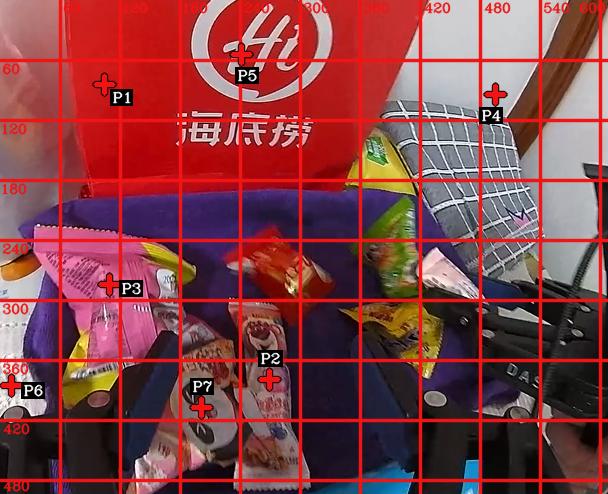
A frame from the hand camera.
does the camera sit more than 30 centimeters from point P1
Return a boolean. false
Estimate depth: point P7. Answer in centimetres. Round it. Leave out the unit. 12
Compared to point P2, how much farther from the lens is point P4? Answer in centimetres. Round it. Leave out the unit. 27
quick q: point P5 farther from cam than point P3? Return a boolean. true
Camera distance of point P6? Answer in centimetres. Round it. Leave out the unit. 12
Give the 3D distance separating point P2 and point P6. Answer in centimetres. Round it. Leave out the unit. 17
